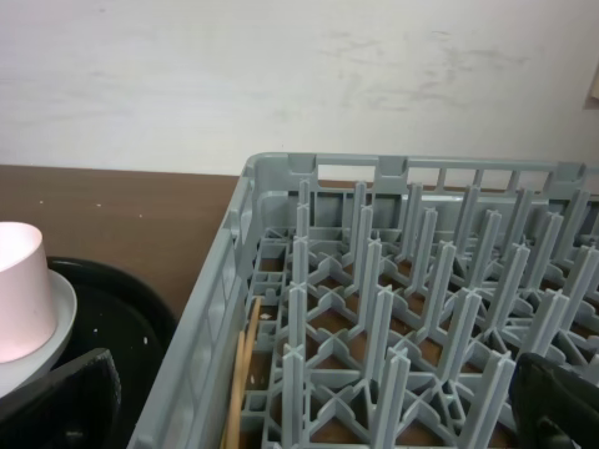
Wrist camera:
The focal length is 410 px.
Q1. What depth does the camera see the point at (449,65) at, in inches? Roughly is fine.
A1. 21

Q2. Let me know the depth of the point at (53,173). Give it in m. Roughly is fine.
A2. 0.63

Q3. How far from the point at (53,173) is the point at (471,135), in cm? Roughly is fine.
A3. 63

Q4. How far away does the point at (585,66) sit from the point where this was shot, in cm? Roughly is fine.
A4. 52

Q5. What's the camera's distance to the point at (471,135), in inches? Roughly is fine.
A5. 23

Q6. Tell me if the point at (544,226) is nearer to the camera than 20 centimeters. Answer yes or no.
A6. no

